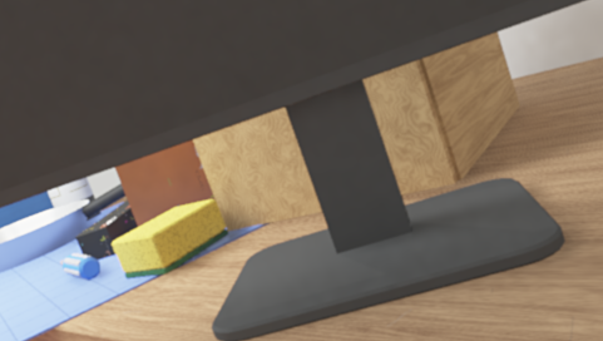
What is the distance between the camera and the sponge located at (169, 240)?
64.2 centimetres

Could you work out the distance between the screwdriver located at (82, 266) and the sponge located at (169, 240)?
13.4 centimetres

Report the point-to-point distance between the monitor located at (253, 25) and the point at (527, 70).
74.7 centimetres

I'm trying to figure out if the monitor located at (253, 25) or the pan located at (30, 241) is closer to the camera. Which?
The monitor

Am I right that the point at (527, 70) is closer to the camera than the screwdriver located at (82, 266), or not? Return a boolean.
False

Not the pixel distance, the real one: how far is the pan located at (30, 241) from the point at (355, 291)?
71.9 centimetres

